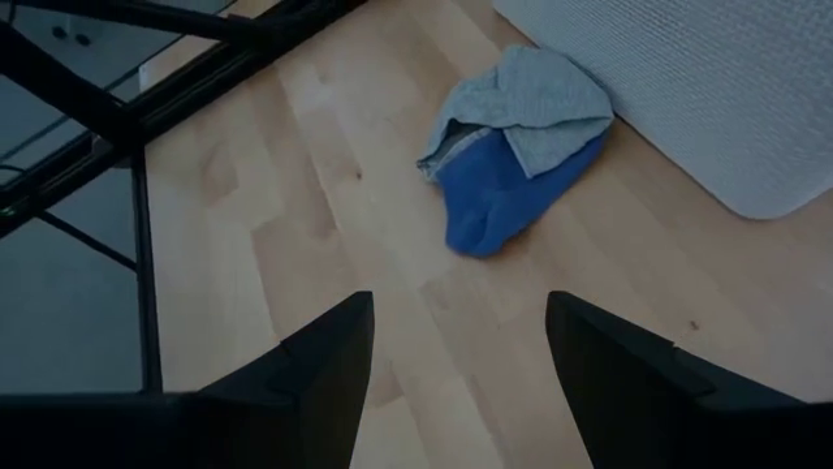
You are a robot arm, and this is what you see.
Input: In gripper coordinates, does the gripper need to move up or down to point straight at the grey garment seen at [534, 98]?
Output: Shift up.
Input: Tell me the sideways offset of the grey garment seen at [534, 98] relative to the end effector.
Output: Looks like 8.8 centimetres right.
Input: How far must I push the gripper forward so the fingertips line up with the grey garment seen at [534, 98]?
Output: Approximately 28.2 centimetres.
